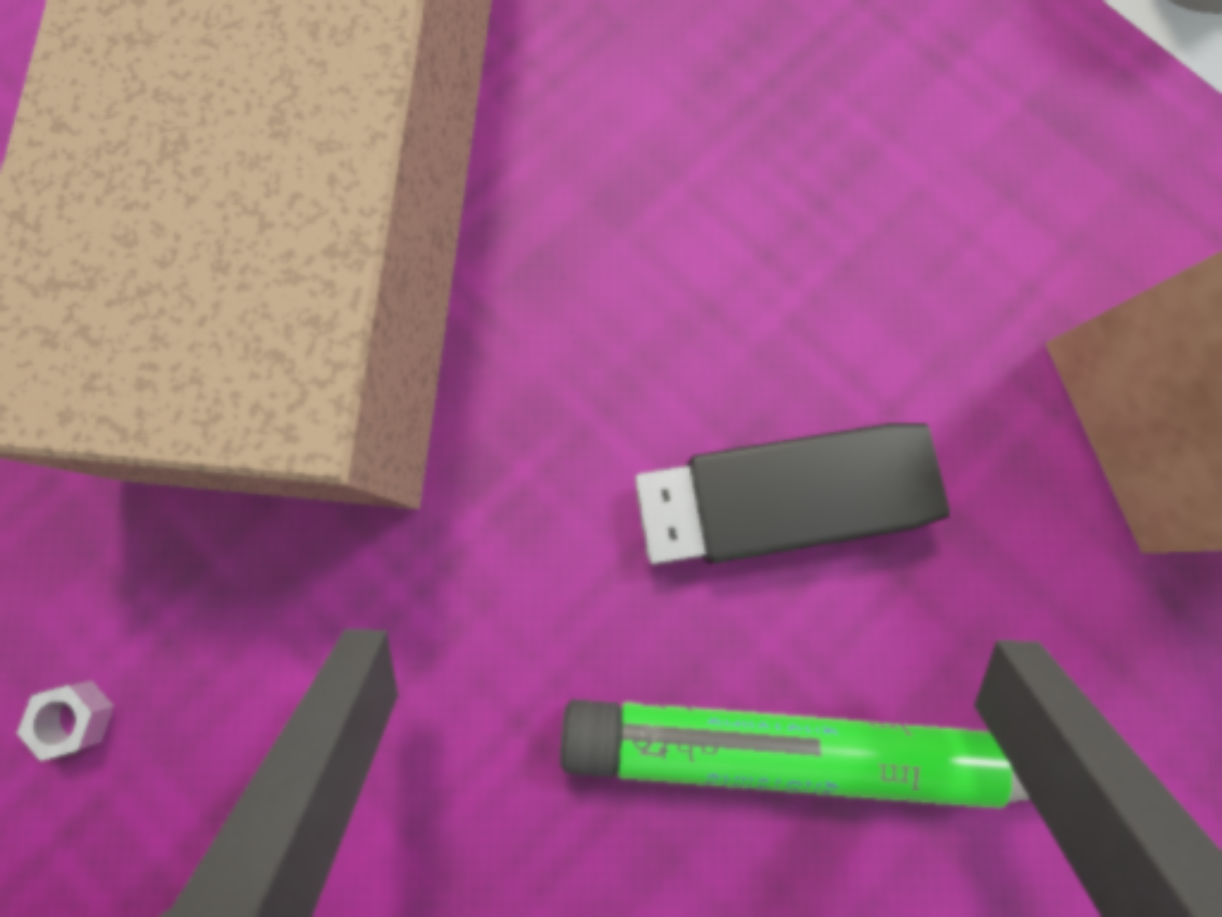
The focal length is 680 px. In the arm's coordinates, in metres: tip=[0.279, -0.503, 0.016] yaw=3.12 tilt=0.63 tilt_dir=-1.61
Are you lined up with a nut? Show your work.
Nut: at (48, 719)
Going straight down, the gripper lands at: (674, 653)
Error right in the image: about -0.098 m
Error up in the image: about -0.011 m
Image right, in the arm's axes = (cos(yaw), sin(yaw)) = (cos(3.12), sin(3.12)) = (-1.000, 0.022)
Image up, in the arm's axes = (-sin(yaw), cos(yaw)) = (-0.022, -1.000)
Move = error right * image right + error up * image up = -0.098 * (-1.000, 0.022) + (-0.011) * (-0.022, -1.000) = (0.098, 0.009) m
New position = tip + move = (0.279, -0.503) + (0.098, 0.009) = (0.377, -0.494) m
Length of the move = sqrt(0.098^2 + 0.009^2) = 0.098 m
Lined up (within 0.02 m)? 0.098 >= 0.02, so no
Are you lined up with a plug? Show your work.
Plug: at (793, 495)
Going straight down, the gripper lands at: (674, 653)
Error right in the image: about 0.017 m
Error up in the image: about 0.025 m
Image right, in the arm's axes = (cos(yaw), sin(yaw)) = (cos(3.12), sin(3.12)) = (-1.000, 0.022)
Image up, in the arm's axes = (-sin(yaw), cos(yaw)) = (-0.022, -1.000)
Move = error right * image right + error up * image up = 0.017 * (-1.000, 0.022) + 0.025 * (-0.022, -1.000) = (-0.018, -0.025) m
New position = tip + move = (0.279, -0.503) + (-0.018, -0.025) = (0.261, -0.528) m
Length of the move = sqrt((-0.018)^2 + (-0.025)^2) = 0.031 m
Lined up (within 0.02 m)? 0.031 >= 0.02, so no
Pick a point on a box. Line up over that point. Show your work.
Box: at (235, 242)
Going straight down, the gripper lands at: (674, 653)
Error right in the image: about -0.059 m
Error up in the image: about 0.053 m
Image right, in the arm's axes = (cos(yaw), sin(yaw)) = (cos(3.12), sin(3.12)) = (-1.000, 0.022)
Image up, in the arm's axes = (-sin(yaw), cos(yaw)) = (-0.022, -1.000)
Move = error right * image right + error up * image up = -0.059 * (-1.000, 0.022) + 0.053 * (-0.022, -1.000) = (0.058, -0.054) m
New position = tip + move = (0.279, -0.503) + (0.058, -0.054) = (0.337, -0.557) m
Length of the move = sqrt(0.058^2 + (-0.054)^2) = 0.079 m
Lined up before moving (within 0.02 m)? 0.079 >= 0.02, so no
